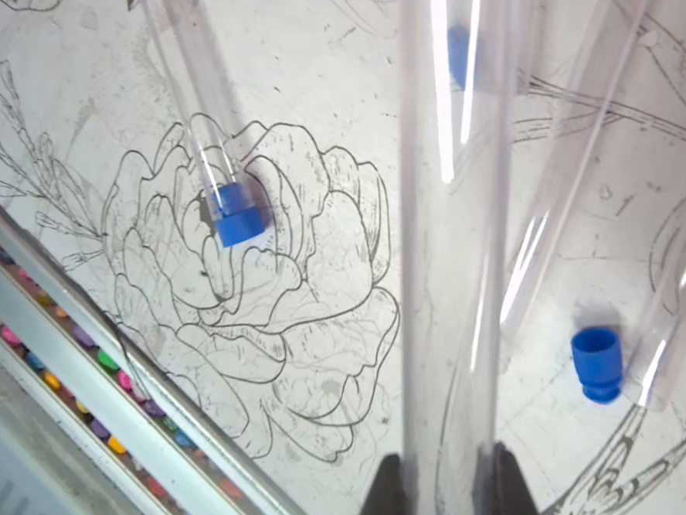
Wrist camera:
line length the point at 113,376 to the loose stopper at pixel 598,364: 21 cm
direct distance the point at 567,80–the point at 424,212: 6 cm
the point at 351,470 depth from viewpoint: 23 cm
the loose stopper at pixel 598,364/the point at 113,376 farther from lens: The point at 113,376
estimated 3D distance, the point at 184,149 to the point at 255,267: 5 cm
